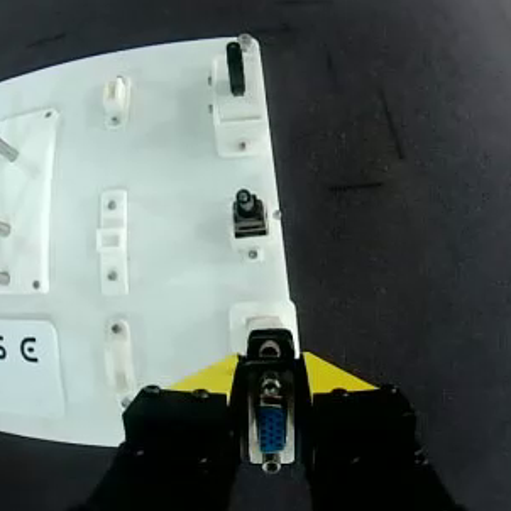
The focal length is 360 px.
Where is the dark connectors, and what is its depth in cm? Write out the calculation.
Location: (247, 215)
Opposite edges: (247, 189), (251, 235)
Size in the image = sqrt((251 - 247)**2 + (235 - 189)**2) = 46 px
Physical size ~ 2.2 cm
Distance from the camera = focal length * physical size / size in the image = 360 * 2.2 / 46 = 17.2 cm
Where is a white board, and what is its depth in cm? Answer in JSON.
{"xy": [173, 173], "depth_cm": 19.6}
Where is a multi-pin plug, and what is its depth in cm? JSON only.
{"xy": [269, 434], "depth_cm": 9.7}
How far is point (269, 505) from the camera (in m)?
0.168
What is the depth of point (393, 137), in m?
0.225
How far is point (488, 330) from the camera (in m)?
0.204
